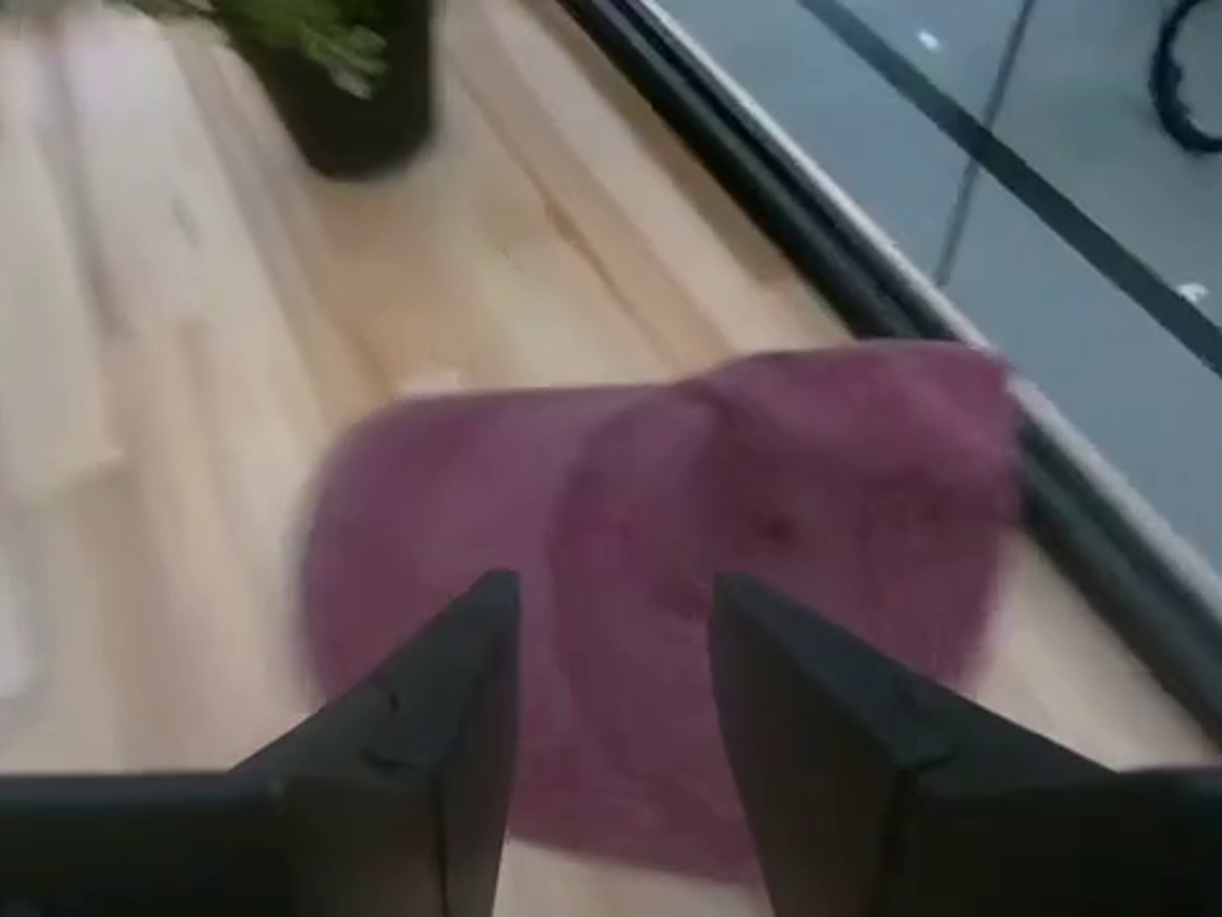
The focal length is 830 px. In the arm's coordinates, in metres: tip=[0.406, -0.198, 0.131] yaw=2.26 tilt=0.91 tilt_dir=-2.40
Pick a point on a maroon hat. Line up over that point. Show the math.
Maroon hat: pixel (808, 469)
Going straight down, the gripper lands at: (617, 774)
Offset right in the image ≈ 0.055 m
Offset up in the image ≈ 0.075 m
Image right, in the arm's axes = (cos(yaw), sin(yaw)) = (cos(2.26), sin(2.26)) = (-0.636, 0.772)
Image up, in the arm's axes = (-sin(yaw), cos(yaw)) = (-0.772, -0.636)
Move = offset right × image right + offset up × image up = 0.055 × (-0.636, 0.772) + 0.075 × (-0.772, -0.636) = (-0.093, -0.005) m
Target = tip + move = (0.406, -0.198) + (-0.093, -0.005) = (0.313, -0.203) m
Length of the move = √((-0.093)² + (-0.005)²) = 0.093 m
Already lined up (within 0.02 m)? 0.093 ≥ 0.02, so no
